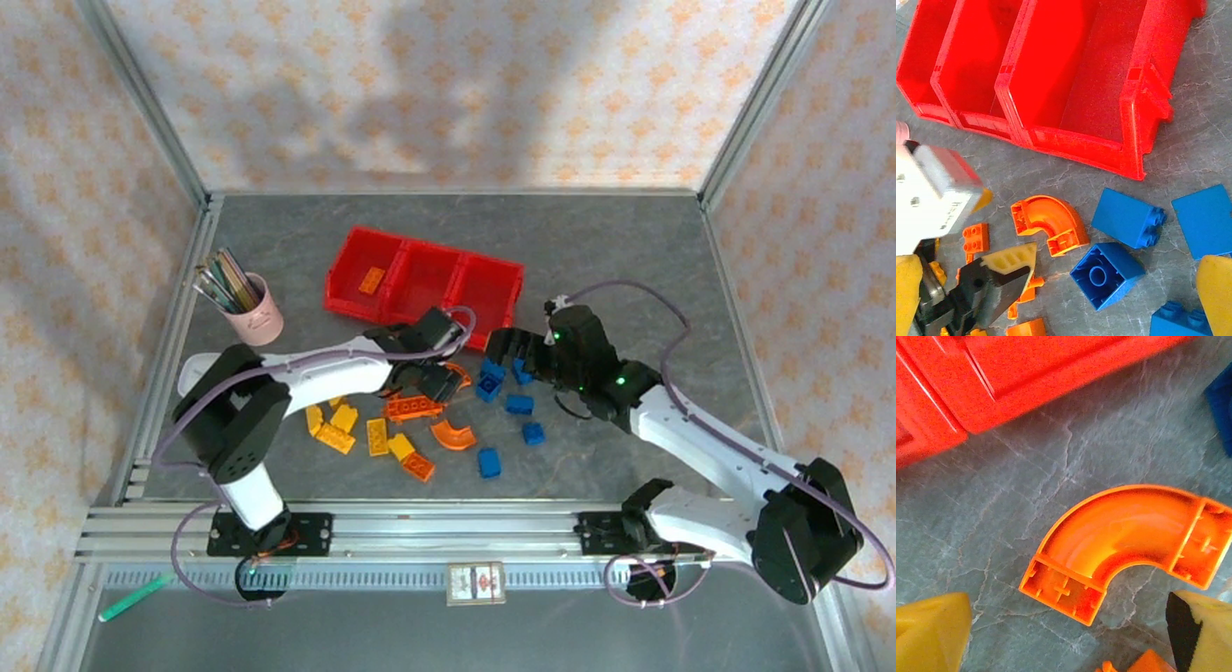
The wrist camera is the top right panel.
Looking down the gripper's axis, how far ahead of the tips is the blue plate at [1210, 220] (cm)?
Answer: 6.3 centimetres
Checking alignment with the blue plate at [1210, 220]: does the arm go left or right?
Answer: Right
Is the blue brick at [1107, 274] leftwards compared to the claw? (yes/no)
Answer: No
